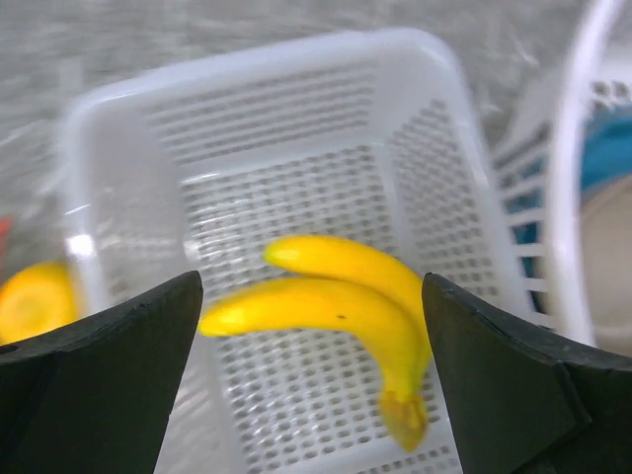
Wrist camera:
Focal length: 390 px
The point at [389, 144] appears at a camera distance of 0.349 m.
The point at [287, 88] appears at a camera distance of 0.272 m.
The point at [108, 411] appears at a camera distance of 0.088 m.
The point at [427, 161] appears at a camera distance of 0.303 m.
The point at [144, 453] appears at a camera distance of 0.105 m.
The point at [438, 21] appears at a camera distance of 0.378 m.
